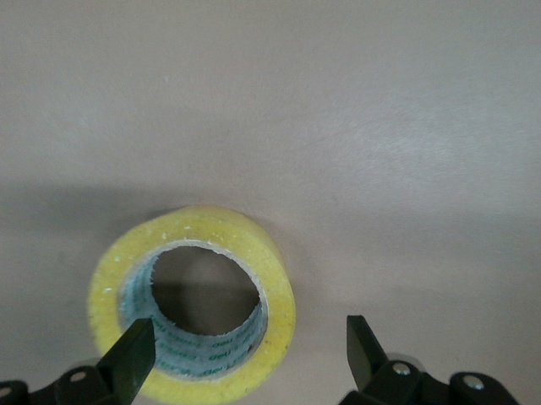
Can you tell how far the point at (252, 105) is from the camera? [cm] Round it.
22cm
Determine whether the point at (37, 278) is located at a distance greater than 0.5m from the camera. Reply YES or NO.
NO
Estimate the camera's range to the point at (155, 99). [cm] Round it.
21cm
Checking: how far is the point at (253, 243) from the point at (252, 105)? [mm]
94mm
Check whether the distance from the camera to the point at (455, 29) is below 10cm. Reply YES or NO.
NO
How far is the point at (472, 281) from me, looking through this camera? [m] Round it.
0.23m
